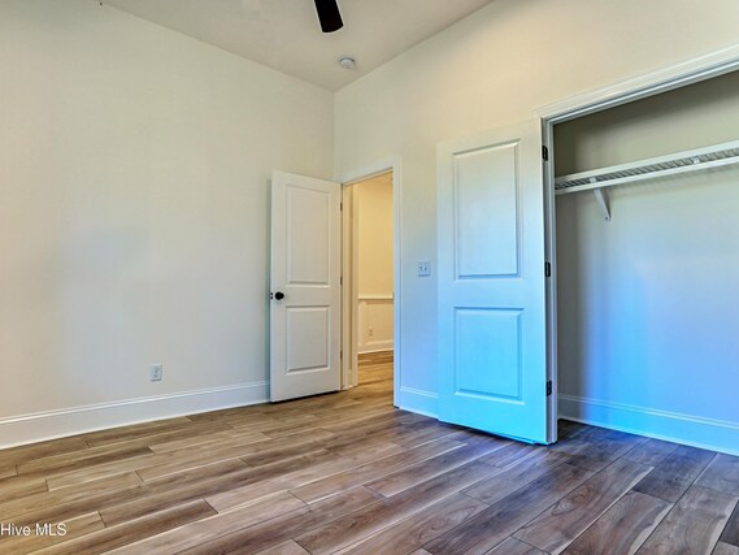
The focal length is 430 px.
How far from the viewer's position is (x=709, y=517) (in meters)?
1.75

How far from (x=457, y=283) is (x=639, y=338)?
120 cm

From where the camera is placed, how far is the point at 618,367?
2.91 metres

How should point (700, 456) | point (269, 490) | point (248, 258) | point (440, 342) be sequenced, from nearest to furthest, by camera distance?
point (269, 490) → point (700, 456) → point (440, 342) → point (248, 258)

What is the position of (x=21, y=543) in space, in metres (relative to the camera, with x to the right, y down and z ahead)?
(-1.25, 0.96, 1.55)

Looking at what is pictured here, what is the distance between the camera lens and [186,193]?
3.35 meters

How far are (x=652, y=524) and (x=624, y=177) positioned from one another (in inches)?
76.8

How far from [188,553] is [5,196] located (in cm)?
242

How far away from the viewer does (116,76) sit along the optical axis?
120 inches

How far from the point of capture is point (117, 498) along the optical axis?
1.89 meters

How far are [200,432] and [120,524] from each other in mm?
1192

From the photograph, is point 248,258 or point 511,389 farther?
point 248,258

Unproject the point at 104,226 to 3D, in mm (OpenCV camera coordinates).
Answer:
(-1822, -348, 2964)

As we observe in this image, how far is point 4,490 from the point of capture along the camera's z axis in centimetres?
198

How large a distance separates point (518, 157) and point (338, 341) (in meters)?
2.27

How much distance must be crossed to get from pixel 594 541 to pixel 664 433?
4.83 ft

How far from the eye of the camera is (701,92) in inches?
103

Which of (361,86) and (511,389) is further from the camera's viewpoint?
(361,86)

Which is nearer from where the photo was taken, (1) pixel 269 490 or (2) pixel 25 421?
(1) pixel 269 490

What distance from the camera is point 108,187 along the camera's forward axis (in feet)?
9.81

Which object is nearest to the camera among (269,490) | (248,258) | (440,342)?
(269,490)

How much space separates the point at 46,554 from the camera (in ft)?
4.86

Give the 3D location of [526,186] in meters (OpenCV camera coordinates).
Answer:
(0.96, -0.56, 2.68)
